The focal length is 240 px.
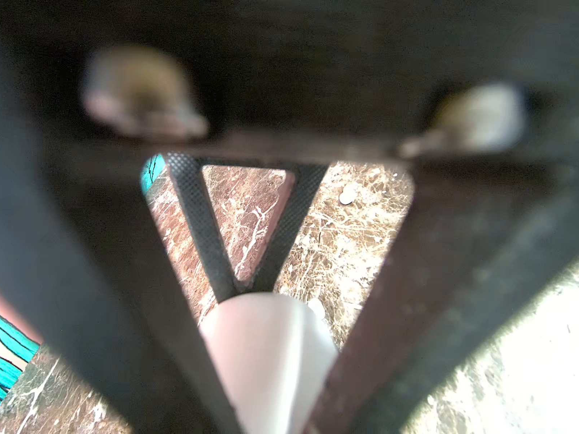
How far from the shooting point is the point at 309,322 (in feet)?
0.256

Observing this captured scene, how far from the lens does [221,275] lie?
93mm

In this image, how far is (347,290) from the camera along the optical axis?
287 mm

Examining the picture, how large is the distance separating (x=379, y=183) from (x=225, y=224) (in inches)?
9.80

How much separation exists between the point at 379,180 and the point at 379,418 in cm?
34.4

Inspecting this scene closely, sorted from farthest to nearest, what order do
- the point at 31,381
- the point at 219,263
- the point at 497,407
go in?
the point at 31,381, the point at 497,407, the point at 219,263

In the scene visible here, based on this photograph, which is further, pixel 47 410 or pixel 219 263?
pixel 47 410

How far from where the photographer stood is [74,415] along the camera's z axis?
0.318 meters

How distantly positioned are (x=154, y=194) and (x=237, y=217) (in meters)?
0.286

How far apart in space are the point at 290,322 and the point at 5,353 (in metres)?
0.654

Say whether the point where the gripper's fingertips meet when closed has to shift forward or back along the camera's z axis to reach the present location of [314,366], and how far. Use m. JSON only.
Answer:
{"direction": "back", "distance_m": 0.031}

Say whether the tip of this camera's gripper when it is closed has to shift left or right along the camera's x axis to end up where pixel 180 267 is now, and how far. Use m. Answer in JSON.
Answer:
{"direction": "left", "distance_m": 0.174}

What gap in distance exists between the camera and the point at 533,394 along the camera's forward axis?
20.4 centimetres

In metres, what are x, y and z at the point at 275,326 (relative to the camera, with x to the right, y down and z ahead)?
(-0.005, 0.030, 0.074)

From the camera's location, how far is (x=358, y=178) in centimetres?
36.5

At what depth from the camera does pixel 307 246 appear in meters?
0.335

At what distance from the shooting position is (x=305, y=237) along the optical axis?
0.343 m

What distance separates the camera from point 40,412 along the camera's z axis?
338mm

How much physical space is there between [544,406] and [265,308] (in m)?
0.241

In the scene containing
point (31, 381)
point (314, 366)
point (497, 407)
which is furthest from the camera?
point (31, 381)

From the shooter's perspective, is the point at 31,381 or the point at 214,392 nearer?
the point at 214,392

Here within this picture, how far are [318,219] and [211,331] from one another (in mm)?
284

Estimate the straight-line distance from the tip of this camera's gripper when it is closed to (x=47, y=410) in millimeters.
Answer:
485

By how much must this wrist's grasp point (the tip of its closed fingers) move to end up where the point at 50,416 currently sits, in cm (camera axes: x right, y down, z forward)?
(-34.1, 22.8, 23.4)

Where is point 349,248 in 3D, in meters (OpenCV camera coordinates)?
(0.071, 0.035, 0.312)

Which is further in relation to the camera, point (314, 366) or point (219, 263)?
point (219, 263)

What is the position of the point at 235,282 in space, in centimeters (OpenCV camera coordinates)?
(-2.2, 2.4, 9.7)
